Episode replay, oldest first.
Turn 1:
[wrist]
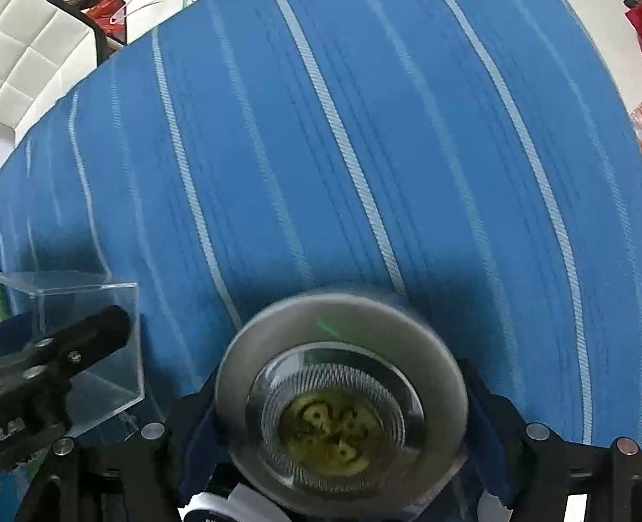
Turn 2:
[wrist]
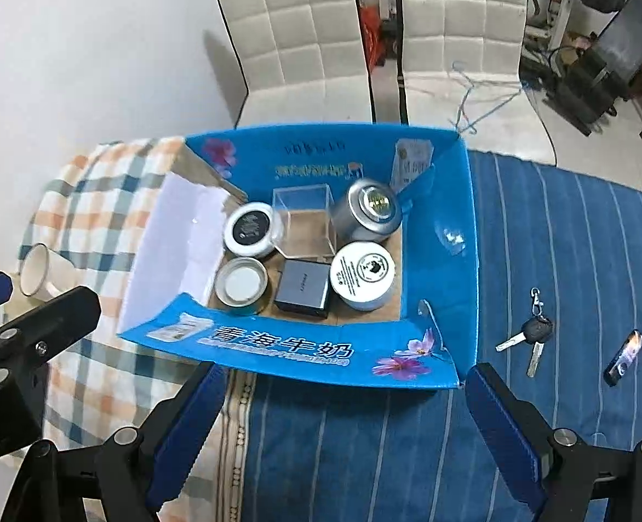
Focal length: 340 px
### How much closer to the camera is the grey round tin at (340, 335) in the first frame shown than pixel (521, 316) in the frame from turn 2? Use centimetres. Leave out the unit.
25.6

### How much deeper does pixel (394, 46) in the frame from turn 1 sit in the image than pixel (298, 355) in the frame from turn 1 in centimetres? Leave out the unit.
3.4

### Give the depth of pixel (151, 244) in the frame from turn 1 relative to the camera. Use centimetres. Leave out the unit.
14.0

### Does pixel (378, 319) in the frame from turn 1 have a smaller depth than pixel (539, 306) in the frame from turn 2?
yes

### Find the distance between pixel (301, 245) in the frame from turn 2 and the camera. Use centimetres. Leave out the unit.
41.7

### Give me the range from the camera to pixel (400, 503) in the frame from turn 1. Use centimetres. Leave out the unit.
7.4

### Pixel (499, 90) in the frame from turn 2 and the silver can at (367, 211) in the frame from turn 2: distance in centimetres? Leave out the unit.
84.3

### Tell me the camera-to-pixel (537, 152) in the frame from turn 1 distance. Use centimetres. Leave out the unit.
10.4

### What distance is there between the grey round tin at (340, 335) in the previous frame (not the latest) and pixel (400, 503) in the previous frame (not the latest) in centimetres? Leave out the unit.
5.3

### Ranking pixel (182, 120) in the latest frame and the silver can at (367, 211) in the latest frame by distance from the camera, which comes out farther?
pixel (182, 120) in the latest frame

